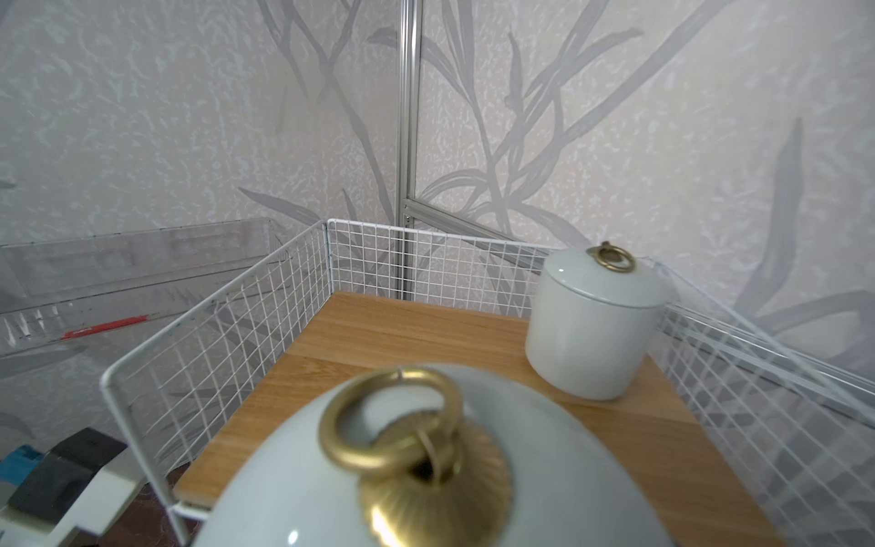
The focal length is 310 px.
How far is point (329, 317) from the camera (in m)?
0.272
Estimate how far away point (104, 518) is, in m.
0.164
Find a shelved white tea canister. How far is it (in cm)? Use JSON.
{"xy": [603, 297], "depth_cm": 17.6}
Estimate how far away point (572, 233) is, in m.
0.471
